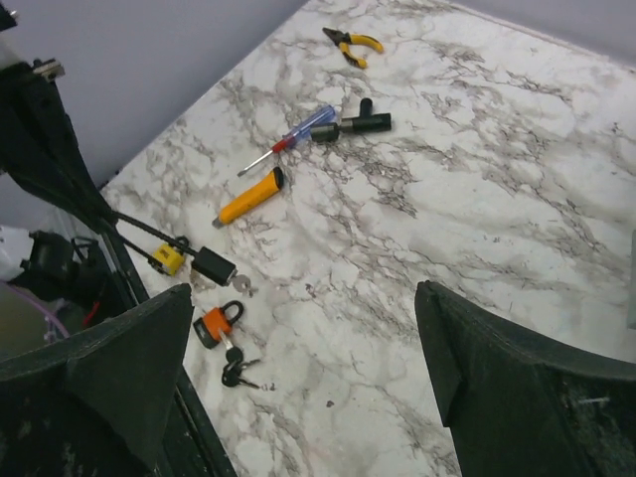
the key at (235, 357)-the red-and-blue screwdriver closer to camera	key
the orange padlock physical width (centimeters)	4
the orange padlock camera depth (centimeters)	54
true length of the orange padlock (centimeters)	7
